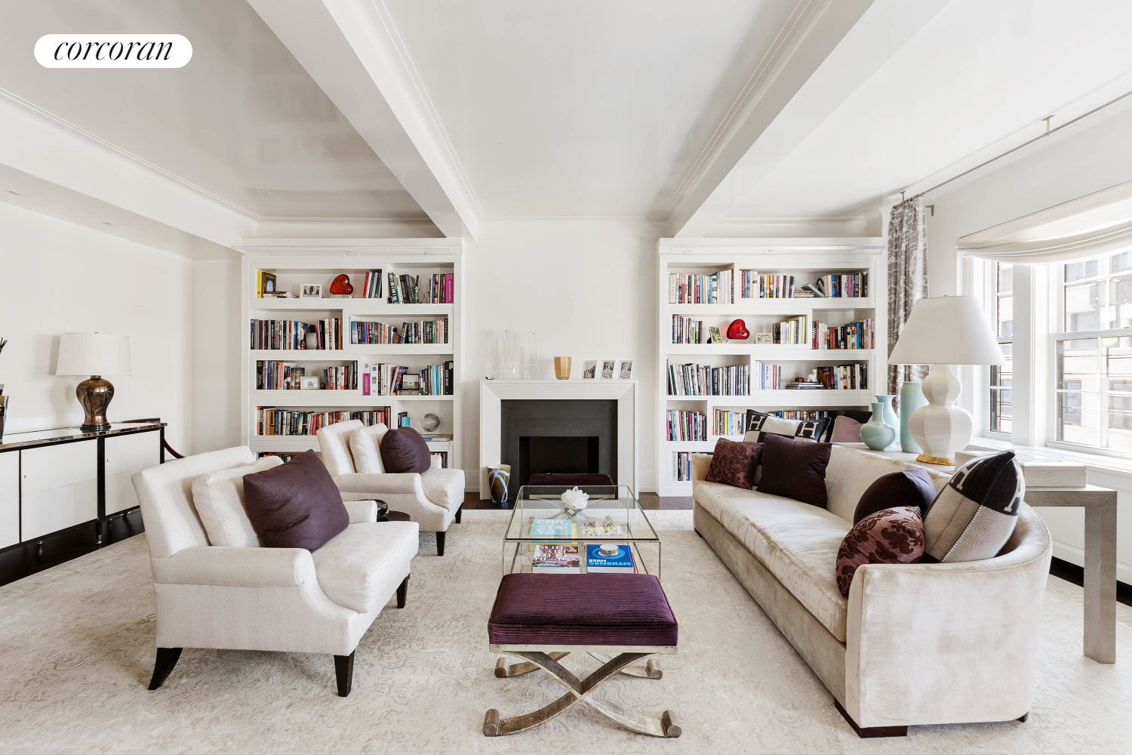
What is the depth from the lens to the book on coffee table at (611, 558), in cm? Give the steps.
Edge pixels: (586, 558), (634, 559)
Physical span across the line of sight ≈ 22.1 cm
Span in pixels = sqrt((634 - 586)^2 + (559 - 558)^2) = 48 px
Focal length ≈ 500 px
Distance from the camera = focal length * physical span / span in pixels = 500 * 22.1 / 48 = 230.2 cm
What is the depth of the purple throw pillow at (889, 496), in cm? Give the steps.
Edge pixels: (857, 502), (935, 495)
Physical span across the line of sight ≈ 31.0 cm
Span in pixels = sqrt((935 - 857)^2 + (502 - 495)^2) = 78 px
Distance from the camera = focal length * physical span / span in pixels = 500 * 31.0 / 78 = 198.7 cm
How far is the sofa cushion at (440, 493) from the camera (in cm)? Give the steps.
Edge pixels: (422, 486), (465, 486)
Physical span across the line of sight ≈ 28.5 cm
Span in pixels = 465 - 422 = 43 px
Distance from the camera = focal length * physical span / span in pixels = 500 * 28.5 / 43 = 331.4 cm
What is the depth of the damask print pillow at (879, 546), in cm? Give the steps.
Edge pixels: (835, 566), (922, 523)
Physical span across the line of sight ≈ 33.2 cm
Span in pixels = sqrt((922 - 835)^2 + (566 - 523)^2) = 97 px
Distance from the camera = focal length * physical span / span in pixels = 500 * 33.2 / 97 = 171.1 cm
